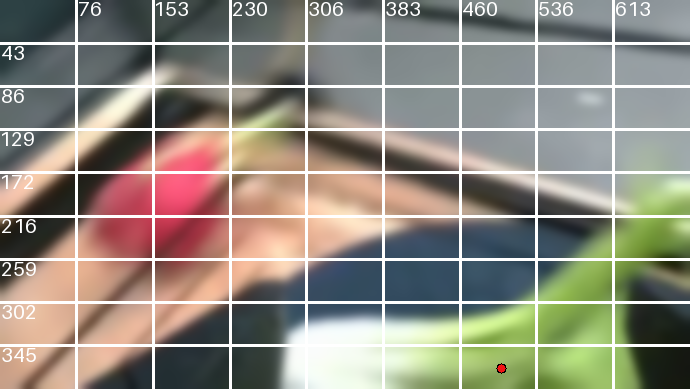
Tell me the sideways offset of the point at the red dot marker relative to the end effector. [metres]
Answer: right: 0.047 m
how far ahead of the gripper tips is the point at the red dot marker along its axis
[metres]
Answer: 0.241 m
